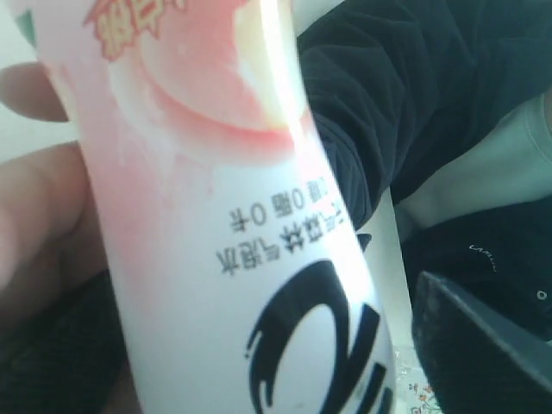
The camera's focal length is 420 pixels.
does pixel column 471, row 90 exceed 93 centimeters in distance from the camera
1. Yes
2. No
2
How much distance separates the camera from pixel column 469, row 318?
1. 4.3 centimeters
2. 9.1 centimeters
2
Where along the depth axis is pixel column 523, row 316, counting from the camera?
1. 26.0 centimeters
2. 55.6 centimeters
2
